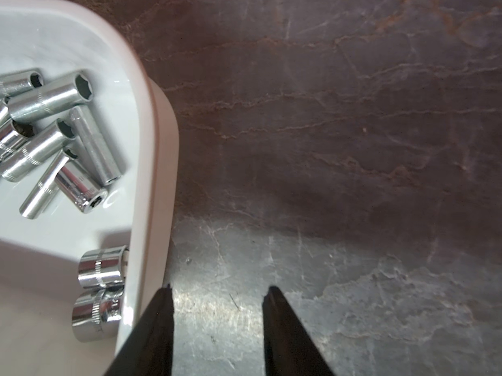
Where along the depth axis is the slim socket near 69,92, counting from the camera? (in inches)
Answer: Looks like 6.4 in.
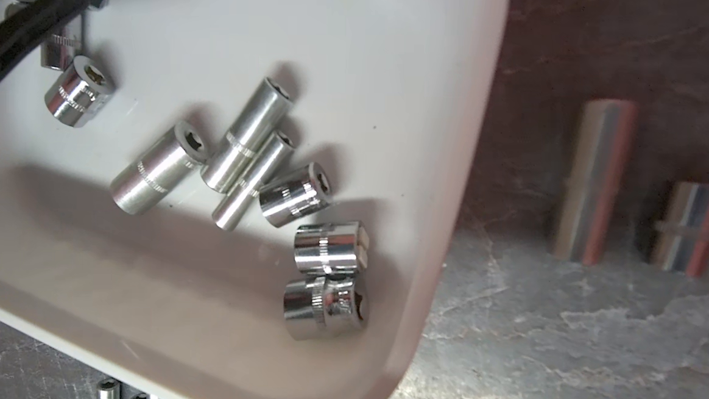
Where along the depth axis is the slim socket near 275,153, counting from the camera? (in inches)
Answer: Looks like 6.8 in.
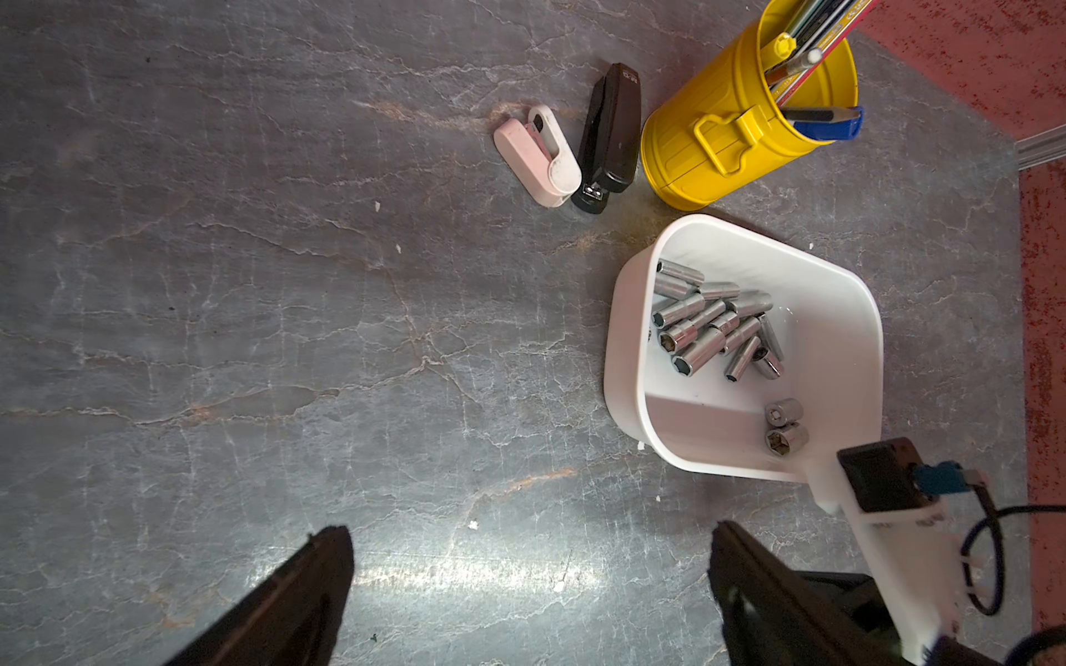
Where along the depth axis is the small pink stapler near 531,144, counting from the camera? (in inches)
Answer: Looks like 10.6 in.
